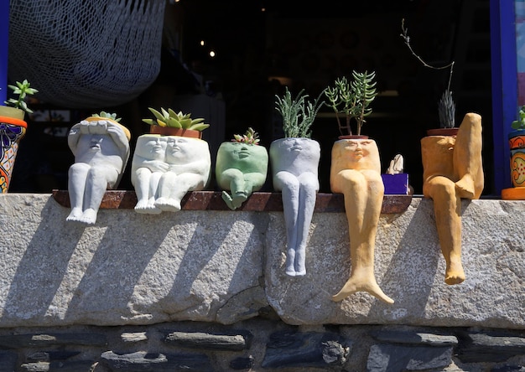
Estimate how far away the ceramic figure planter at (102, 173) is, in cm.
227.3
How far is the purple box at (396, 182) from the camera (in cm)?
233.8
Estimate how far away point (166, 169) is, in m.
2.229
